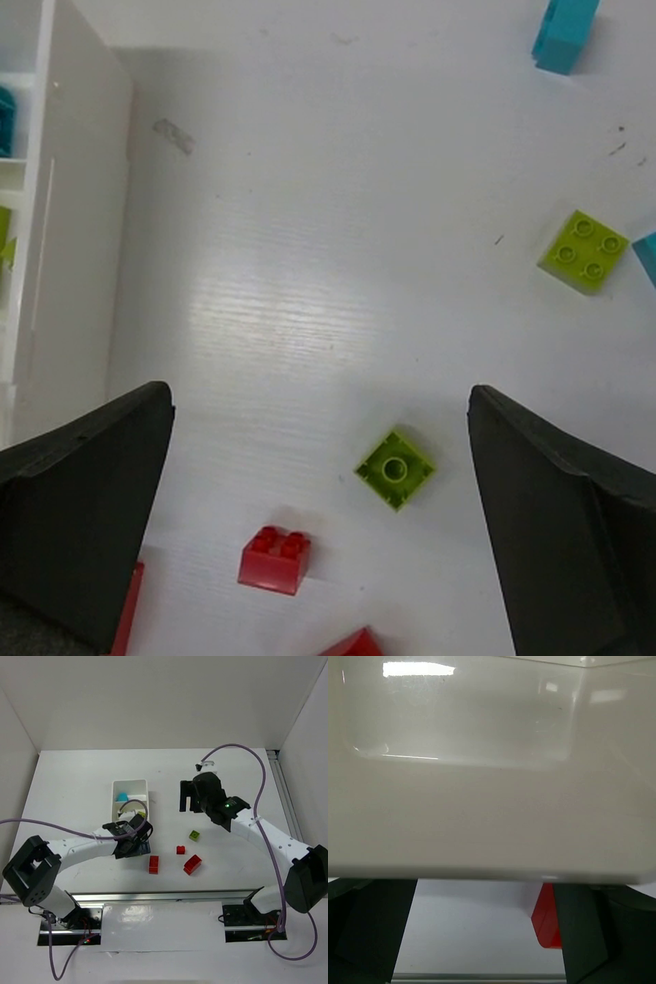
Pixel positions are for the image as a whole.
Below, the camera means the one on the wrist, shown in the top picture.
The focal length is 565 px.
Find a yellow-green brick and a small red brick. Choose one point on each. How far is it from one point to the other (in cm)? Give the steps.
Yellow-green brick: at (585, 251), depth ~ 28.9 cm
Small red brick: at (274, 559), depth ~ 29.2 cm
Difference across the image ~ 22.7 cm
Depth difference = 29.2 - 28.9 = 0.3 cm
Distance = sqrt(difference across the image**2 + depth difference**2) = sqrt(22.7**2 + 0.3**2) = 22.7 cm
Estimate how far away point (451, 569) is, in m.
0.309
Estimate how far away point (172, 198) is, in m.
0.342
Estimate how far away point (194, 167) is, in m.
0.341
